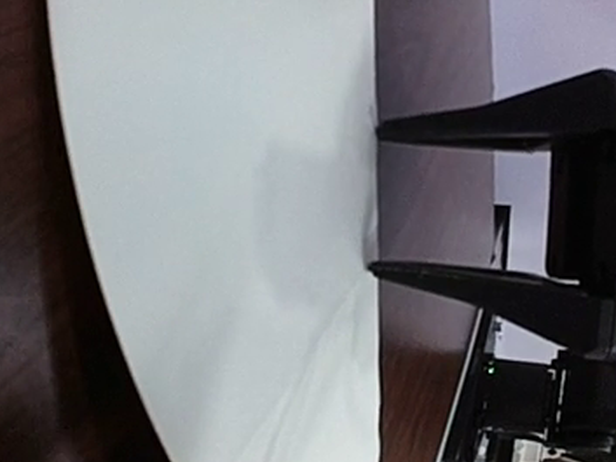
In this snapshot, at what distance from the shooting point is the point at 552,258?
216 mm

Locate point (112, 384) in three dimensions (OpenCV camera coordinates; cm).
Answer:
(-3.1, 2.4, 8.8)

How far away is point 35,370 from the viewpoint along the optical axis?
0.074 meters

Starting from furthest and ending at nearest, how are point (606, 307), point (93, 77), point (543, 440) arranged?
point (543, 440), point (606, 307), point (93, 77)

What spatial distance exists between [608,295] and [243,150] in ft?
0.401

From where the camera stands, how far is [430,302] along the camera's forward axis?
30.6 cm

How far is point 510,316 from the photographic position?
0.175 metres

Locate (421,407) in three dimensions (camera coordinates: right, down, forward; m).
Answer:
(0.062, 0.098, 0.311)

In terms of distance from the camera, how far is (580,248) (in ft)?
0.658

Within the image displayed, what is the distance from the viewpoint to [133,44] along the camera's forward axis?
0.284 feet

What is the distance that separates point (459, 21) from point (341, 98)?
20.4 centimetres

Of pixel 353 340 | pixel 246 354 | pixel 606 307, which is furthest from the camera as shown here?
pixel 353 340

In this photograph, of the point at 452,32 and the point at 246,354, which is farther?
the point at 452,32

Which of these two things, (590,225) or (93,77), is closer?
(93,77)

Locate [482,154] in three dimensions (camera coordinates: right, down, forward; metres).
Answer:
(0.137, -0.061, 0.446)

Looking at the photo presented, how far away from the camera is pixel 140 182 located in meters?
0.092

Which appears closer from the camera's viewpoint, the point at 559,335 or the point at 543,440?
the point at 559,335

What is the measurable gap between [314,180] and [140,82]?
0.237ft

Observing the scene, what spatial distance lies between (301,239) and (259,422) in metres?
0.047

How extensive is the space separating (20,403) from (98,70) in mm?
48

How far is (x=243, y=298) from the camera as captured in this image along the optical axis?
12.5cm

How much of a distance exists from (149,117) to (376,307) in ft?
0.463

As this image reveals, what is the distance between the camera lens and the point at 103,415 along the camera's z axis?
87 mm
